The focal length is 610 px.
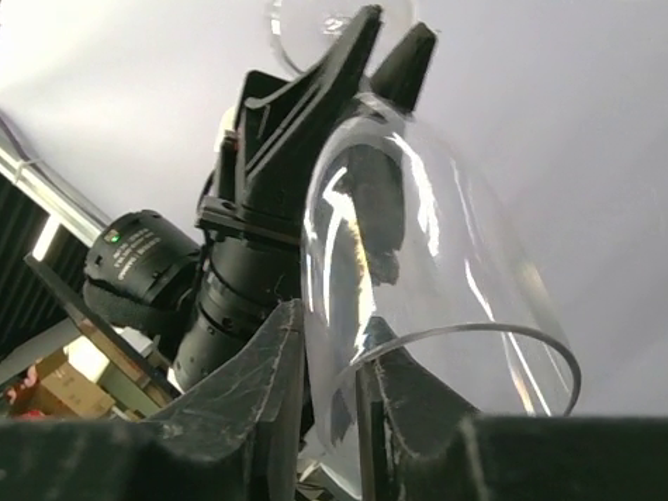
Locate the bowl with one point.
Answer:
(416,254)

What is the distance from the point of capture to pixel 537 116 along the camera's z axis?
0.545 meters

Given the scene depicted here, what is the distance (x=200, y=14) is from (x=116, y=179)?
221mm

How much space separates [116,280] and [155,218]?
4.2cm

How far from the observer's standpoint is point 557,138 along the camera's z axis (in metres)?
0.546

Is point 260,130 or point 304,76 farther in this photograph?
point 260,130

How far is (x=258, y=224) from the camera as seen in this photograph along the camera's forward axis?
0.232m

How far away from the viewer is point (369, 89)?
21.5 centimetres

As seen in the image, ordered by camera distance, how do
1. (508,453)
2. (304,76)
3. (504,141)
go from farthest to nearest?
(504,141), (304,76), (508,453)

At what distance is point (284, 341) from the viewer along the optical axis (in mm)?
118

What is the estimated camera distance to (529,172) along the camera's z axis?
564mm

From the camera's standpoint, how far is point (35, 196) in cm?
72.5

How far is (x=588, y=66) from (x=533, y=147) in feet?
0.266

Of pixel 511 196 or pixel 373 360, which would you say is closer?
pixel 373 360

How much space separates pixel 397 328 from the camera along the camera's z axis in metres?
0.126

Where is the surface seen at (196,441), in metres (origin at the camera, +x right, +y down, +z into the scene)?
(-0.016, 0.022, 0.071)

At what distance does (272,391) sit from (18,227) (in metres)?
3.462

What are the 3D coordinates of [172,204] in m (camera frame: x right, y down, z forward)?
(-0.185, -0.053, 0.700)
